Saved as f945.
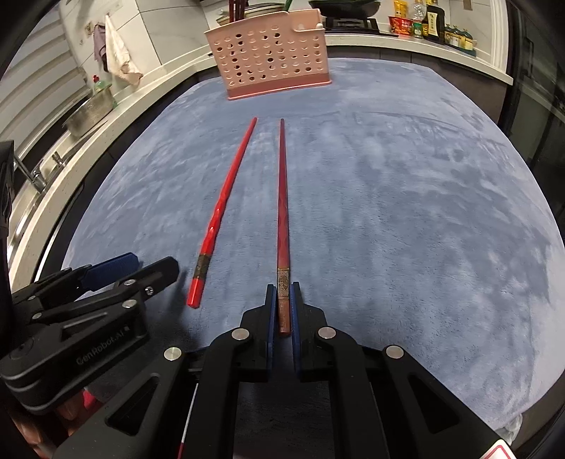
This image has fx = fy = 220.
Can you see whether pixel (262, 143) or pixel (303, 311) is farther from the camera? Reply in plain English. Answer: Looks like pixel (262, 143).
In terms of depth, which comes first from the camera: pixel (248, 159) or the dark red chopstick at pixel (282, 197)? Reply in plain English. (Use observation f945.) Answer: The dark red chopstick at pixel (282, 197).
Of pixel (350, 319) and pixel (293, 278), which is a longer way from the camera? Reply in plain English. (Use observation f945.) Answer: Pixel (293, 278) is more distant.
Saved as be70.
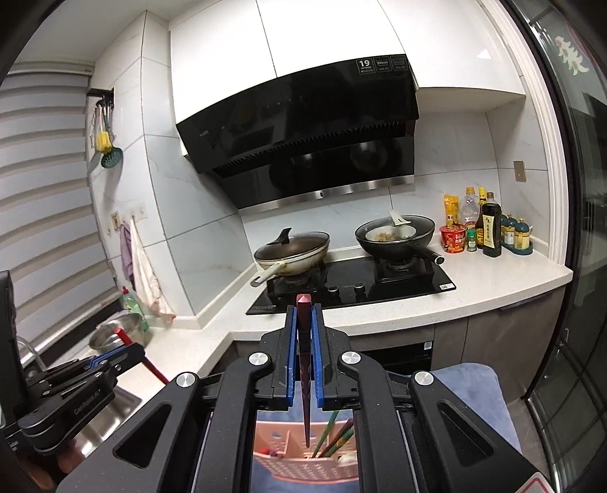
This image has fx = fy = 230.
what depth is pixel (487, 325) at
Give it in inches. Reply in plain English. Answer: Roughly 22.7 in.
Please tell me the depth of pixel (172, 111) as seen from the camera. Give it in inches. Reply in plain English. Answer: It's 29.2 in away.
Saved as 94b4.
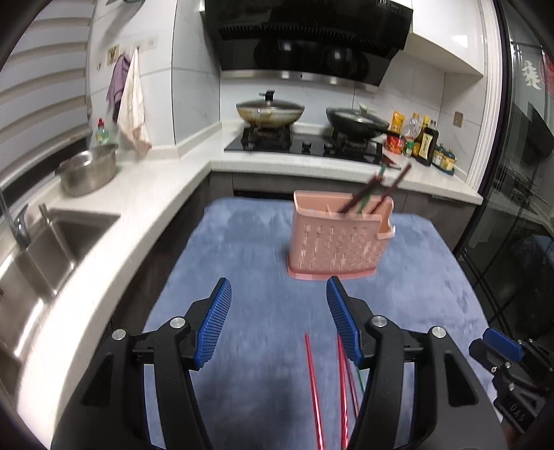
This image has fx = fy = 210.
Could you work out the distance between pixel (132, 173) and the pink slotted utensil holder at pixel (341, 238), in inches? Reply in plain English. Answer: Around 28.2 in.
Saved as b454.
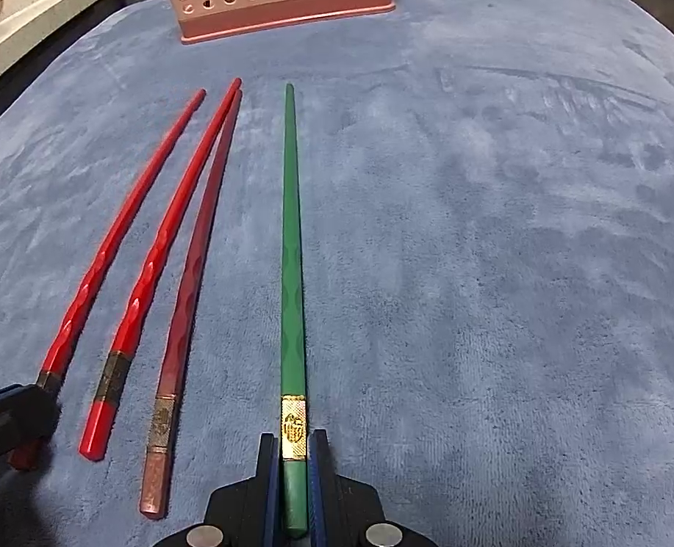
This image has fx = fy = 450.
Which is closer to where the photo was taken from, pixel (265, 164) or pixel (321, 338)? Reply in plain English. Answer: The nearer one is pixel (321, 338).
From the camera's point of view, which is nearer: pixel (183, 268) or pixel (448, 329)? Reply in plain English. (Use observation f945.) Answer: Pixel (448, 329) is in front.
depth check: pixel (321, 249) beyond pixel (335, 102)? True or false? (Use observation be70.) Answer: True.
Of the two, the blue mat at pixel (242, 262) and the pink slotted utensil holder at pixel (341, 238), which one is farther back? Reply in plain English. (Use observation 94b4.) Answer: The blue mat, I'd say.
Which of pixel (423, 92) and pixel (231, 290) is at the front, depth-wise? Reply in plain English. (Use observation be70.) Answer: Pixel (423, 92) is in front.
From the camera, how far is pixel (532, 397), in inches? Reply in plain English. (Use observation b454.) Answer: It's about 4.9 in away.
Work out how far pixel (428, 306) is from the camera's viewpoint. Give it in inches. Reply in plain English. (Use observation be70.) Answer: 24.6 in or so.
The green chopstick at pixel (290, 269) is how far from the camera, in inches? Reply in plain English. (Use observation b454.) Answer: The camera is 6.5 in from the green chopstick at pixel (290, 269).
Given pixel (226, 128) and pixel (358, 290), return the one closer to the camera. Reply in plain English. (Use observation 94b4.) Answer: Pixel (358, 290).
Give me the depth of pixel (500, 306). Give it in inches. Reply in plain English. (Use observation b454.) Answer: I'd say 5.8 in.
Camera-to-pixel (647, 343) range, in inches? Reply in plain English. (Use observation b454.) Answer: 5.1 in from the camera.
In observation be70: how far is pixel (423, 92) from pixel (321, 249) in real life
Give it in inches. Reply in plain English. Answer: Straight line: 28.3 in.
